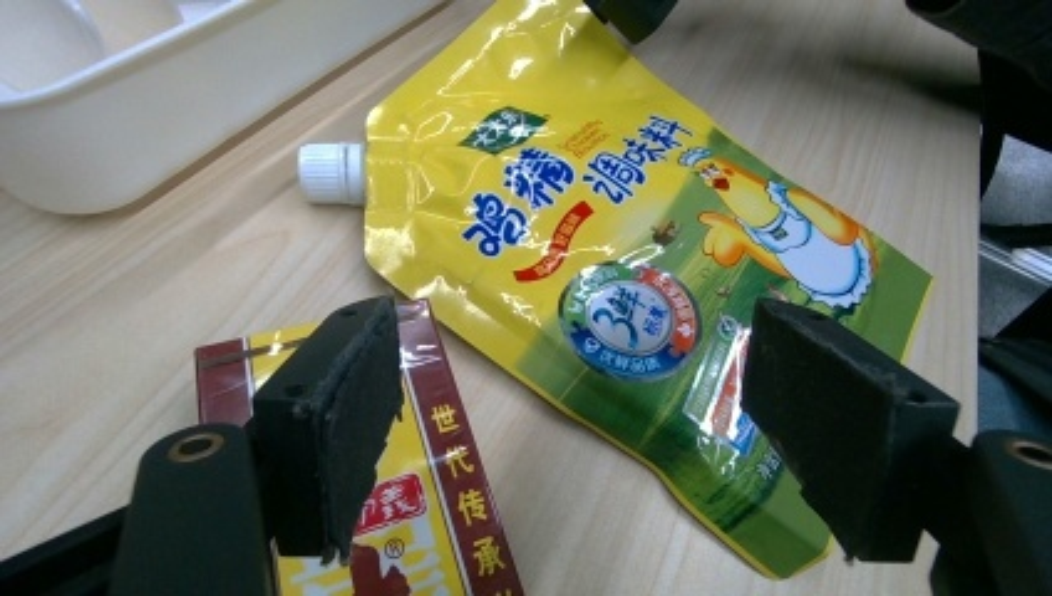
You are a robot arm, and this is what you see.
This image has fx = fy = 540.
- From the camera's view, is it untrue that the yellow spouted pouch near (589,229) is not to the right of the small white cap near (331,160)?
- Yes.
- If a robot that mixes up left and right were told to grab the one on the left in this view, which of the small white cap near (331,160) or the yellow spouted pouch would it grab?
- The yellow spouted pouch.
